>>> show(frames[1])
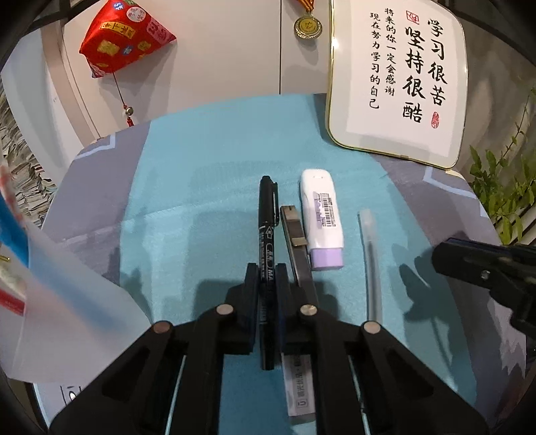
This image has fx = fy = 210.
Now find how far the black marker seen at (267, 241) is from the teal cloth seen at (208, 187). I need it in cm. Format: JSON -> {"answer_cm": 7.5}
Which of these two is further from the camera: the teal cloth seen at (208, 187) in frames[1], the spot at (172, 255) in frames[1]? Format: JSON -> {"answer": "teal cloth seen at (208, 187) in frames[1]"}
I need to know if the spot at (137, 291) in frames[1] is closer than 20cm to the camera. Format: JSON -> {"answer": true}
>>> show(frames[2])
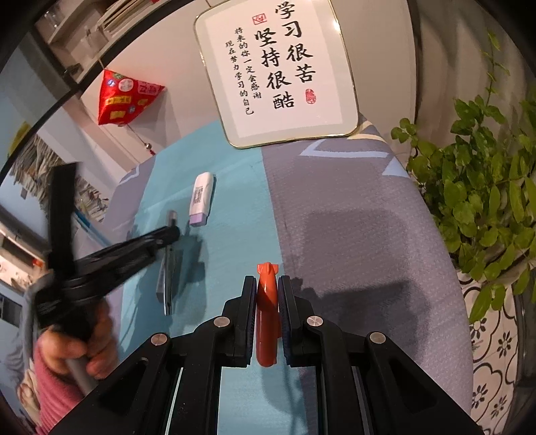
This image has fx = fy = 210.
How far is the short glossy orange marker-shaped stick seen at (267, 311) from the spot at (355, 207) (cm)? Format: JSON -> {"answer_cm": 13.2}
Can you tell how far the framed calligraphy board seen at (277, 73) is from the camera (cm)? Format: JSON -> {"answer_cm": 20.8}
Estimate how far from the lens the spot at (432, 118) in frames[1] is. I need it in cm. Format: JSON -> {"answer_cm": 16.1}
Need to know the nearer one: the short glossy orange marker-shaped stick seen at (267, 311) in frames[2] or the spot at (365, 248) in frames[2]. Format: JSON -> {"answer": "short glossy orange marker-shaped stick seen at (267, 311) in frames[2]"}
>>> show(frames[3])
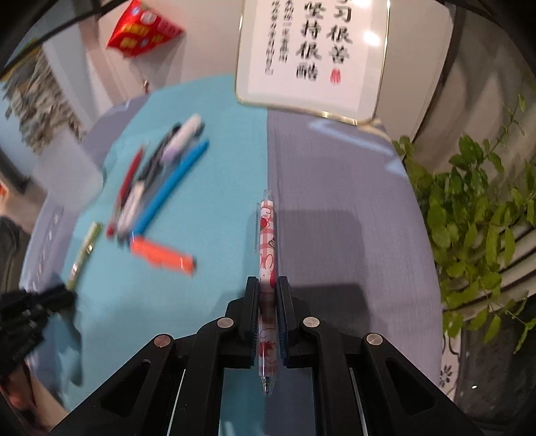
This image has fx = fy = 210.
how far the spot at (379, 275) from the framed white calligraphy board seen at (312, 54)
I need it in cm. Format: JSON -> {"answer_cm": 25.9}
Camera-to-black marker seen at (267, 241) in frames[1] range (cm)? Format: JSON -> {"answer_cm": 13.2}
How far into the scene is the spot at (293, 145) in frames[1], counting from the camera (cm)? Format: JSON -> {"answer_cm": 20.1}
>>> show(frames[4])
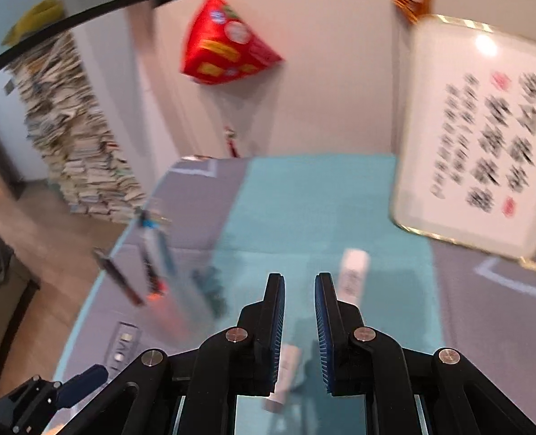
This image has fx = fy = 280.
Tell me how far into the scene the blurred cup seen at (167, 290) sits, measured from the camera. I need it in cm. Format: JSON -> {"answer_cm": 20.1}
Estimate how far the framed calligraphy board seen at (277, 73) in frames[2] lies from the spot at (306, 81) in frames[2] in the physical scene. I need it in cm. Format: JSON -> {"answer_cm": 3.8}
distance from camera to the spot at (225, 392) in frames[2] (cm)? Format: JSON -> {"answer_cm": 14.0}
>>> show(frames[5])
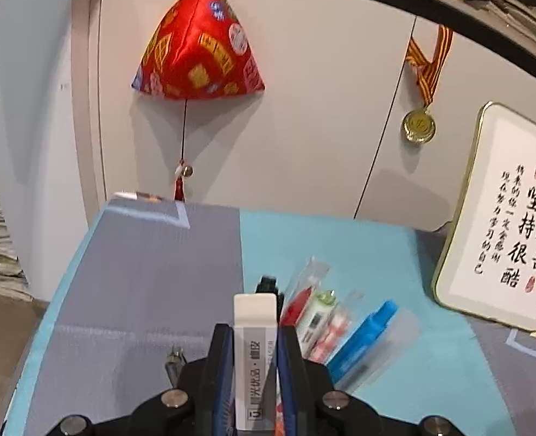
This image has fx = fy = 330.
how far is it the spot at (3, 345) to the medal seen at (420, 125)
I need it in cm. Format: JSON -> {"answer_cm": 113.6}
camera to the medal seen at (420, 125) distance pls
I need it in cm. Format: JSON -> {"answer_cm": 55.4}
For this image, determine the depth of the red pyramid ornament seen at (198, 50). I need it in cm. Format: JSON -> {"answer_cm": 35.9}
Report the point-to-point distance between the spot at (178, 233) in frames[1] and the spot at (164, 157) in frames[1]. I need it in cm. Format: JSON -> {"answer_cm": 10.2}
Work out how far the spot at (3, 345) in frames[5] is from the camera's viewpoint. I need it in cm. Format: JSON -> {"answer_cm": 65.1}
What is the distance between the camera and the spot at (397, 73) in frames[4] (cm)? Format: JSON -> {"answer_cm": 45.4}
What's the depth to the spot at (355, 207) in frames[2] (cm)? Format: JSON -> {"answer_cm": 18.6}
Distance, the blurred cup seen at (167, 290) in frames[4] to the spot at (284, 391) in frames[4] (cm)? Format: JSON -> {"answer_cm": 12.7}
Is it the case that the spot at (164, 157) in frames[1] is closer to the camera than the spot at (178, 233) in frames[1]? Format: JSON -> {"answer": false}
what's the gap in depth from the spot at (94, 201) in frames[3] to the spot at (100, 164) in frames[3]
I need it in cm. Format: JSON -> {"answer_cm": 3.5}
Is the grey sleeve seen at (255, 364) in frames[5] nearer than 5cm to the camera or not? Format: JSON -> {"answer": false}
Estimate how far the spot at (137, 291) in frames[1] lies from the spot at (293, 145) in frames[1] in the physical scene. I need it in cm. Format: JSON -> {"answer_cm": 19.4}
